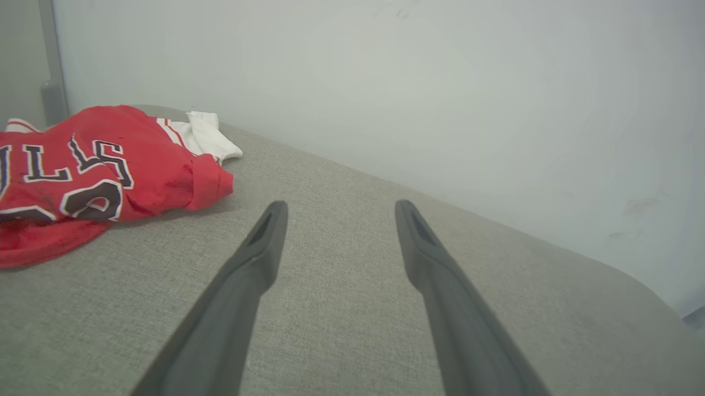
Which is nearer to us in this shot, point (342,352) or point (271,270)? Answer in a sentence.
In the depth comparison of point (342,352) and point (271,270), the closer one is point (271,270).
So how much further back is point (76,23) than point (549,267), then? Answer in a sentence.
Point (76,23) is more remote from the camera than point (549,267) by 5.5 inches.
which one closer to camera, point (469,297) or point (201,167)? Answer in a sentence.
Looking at point (469,297) and point (201,167), what sits nearer the lens is point (469,297).
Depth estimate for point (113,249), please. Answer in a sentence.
The range from the camera to point (113,249) is 8.4 inches.
